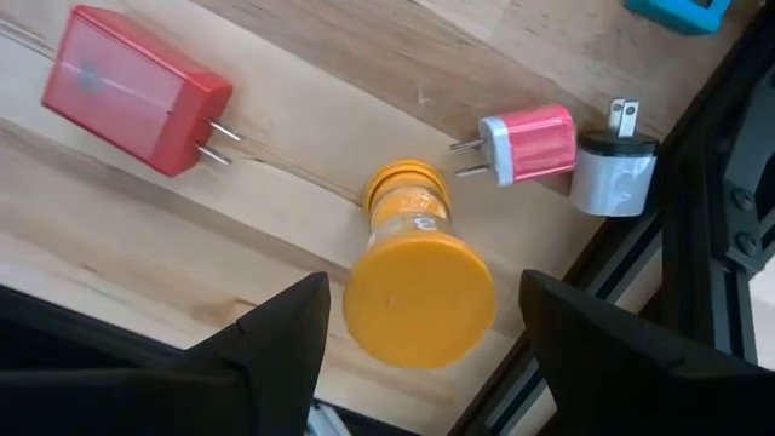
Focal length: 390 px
- If you listed the objects in the order a Hebrew reader scans a line, which comes first, the pink plug located at (529,144) or the red charger?
- the pink plug
- To tow the grey plug located at (614,177) toward the nearer side edge of the picture, do you pull it right?
- yes
- To guide a person at the camera from the red charger to the grey plug located at (614,177), do I say go left or right?
- right
